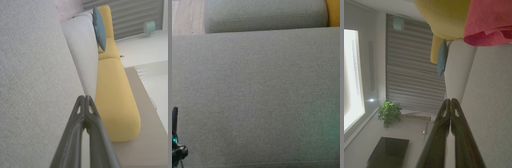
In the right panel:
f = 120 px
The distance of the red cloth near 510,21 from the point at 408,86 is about 13.8 feet.
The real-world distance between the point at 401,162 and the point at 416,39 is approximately 10.8 feet.
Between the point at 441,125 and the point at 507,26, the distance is 0.4 feet.
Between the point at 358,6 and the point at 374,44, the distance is 3.8 feet.
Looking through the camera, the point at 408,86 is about 14.0 feet away.
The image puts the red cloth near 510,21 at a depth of 0.4 feet.
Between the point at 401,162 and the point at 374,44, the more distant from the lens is the point at 374,44.
